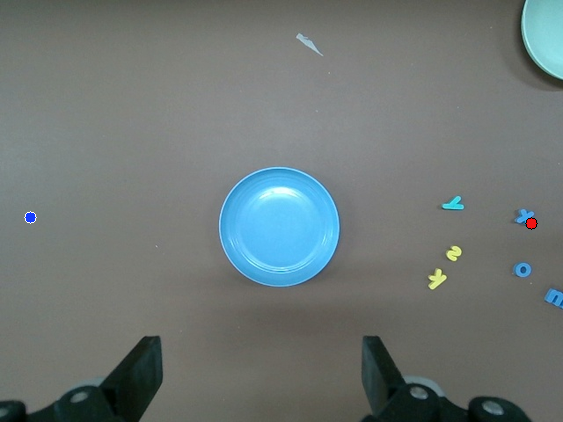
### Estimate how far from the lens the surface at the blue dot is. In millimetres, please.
Approx. 599 millimeters.

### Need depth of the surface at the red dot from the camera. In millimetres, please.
Approx. 567 millimeters.

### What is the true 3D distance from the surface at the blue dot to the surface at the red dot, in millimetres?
Approx. 867 millimeters.

